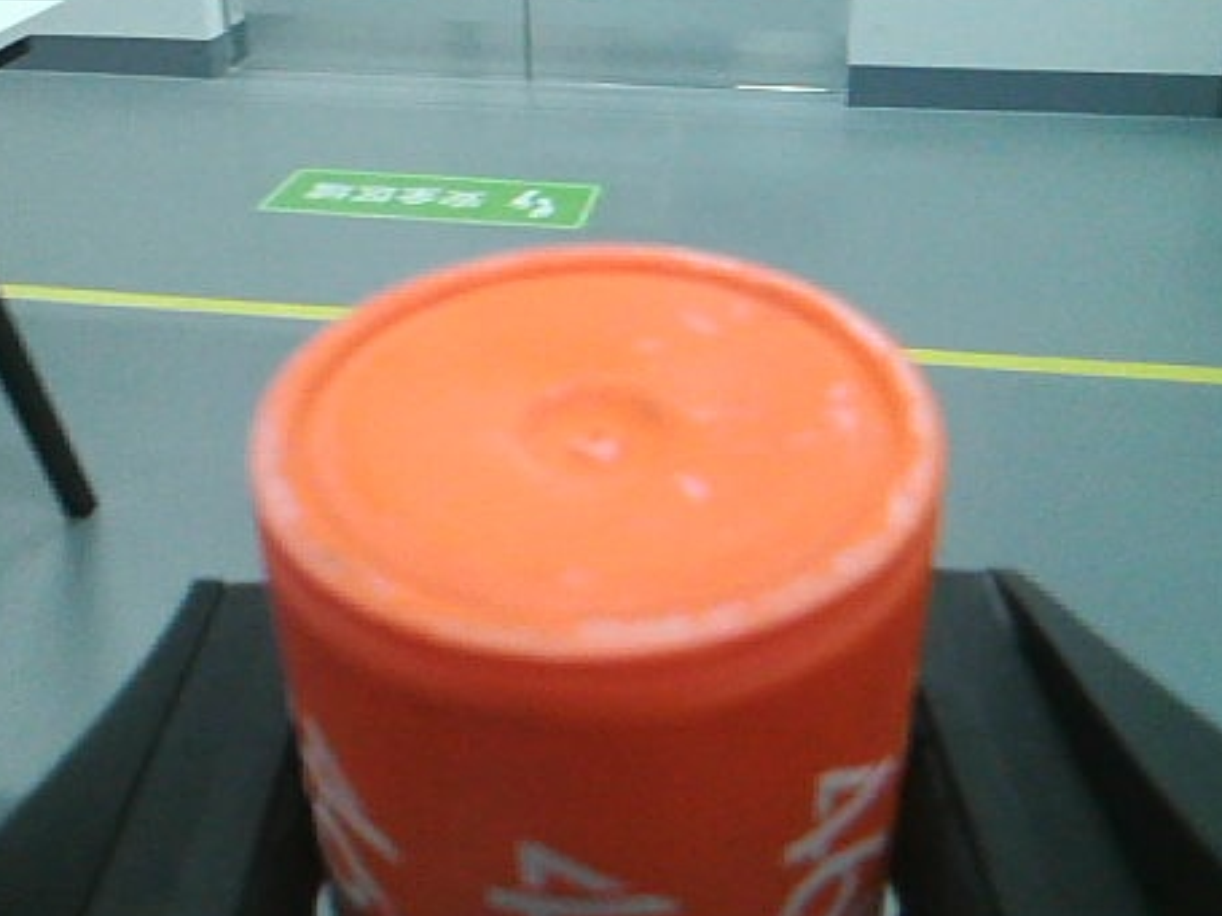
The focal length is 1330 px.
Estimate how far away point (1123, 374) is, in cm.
219.4
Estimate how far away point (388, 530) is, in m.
0.079
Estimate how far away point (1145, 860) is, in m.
0.078
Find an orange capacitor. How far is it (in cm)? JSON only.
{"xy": [594, 592], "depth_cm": 7.5}
